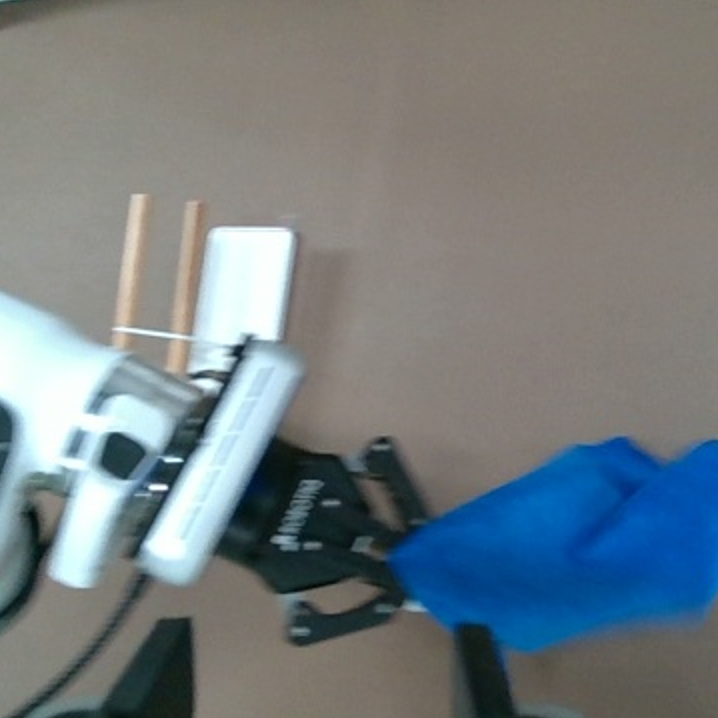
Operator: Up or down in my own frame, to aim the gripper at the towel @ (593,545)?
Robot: down
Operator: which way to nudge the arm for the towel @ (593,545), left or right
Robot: right
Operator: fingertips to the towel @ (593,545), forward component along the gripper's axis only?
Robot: 241 mm
